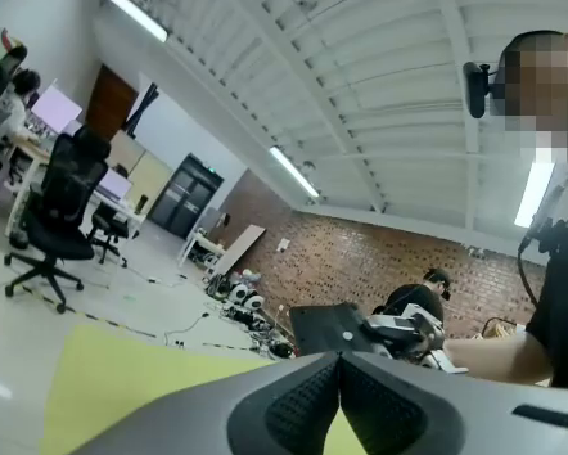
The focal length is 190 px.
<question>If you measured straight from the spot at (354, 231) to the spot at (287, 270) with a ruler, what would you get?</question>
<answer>1.3 m</answer>
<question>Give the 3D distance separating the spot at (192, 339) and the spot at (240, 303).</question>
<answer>1.8 m</answer>
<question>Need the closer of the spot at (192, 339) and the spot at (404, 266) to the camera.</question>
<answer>The spot at (192, 339)</answer>
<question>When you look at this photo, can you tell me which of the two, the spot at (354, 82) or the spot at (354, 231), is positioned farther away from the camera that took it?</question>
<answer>The spot at (354, 231)</answer>
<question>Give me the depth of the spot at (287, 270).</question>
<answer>3.3 m</answer>
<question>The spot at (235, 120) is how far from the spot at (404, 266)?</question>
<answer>3.2 m</answer>
